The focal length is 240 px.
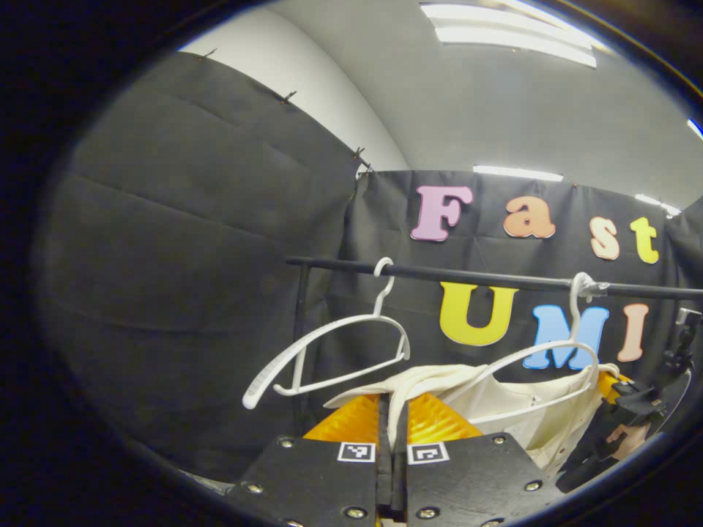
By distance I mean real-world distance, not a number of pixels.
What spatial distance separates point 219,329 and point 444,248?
1018 millimetres

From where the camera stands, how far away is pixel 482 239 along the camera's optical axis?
952 millimetres

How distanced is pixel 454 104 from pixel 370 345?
8.294 feet

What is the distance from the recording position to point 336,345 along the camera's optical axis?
3.370 feet

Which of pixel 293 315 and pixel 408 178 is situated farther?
pixel 408 178

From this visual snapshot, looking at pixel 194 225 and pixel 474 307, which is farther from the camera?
pixel 474 307

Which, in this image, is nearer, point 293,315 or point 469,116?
point 293,315

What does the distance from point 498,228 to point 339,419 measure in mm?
1116

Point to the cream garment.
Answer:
(545, 418)

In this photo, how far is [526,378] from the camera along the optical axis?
637 mm

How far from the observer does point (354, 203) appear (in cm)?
130.5

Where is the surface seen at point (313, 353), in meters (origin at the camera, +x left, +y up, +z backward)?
(0.199, -0.484, -1.043)

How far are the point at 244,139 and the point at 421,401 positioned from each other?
3.404 feet

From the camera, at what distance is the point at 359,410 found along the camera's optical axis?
0.318ft

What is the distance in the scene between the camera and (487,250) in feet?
3.04

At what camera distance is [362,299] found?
3.431 feet

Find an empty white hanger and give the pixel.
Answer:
(332, 352)

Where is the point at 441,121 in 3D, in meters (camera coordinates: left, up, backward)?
(-0.915, 1.835, -2.020)

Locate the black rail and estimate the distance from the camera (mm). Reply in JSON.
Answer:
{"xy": [510, 279], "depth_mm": 243}

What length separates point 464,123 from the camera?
74.94 inches
